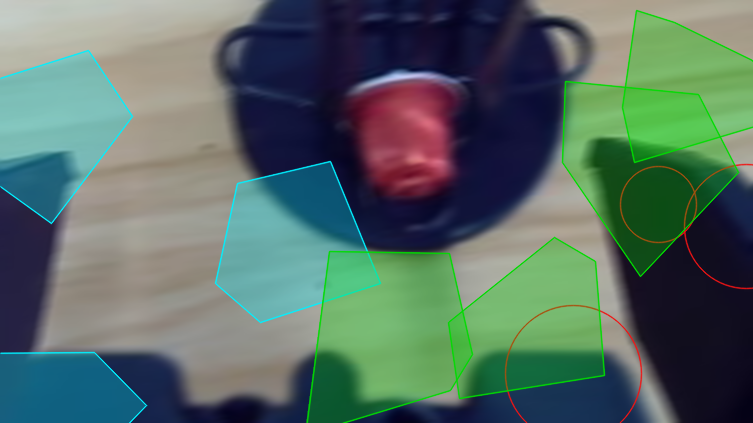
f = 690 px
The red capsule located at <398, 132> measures 1 inch across.
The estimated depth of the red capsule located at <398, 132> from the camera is 7 inches.
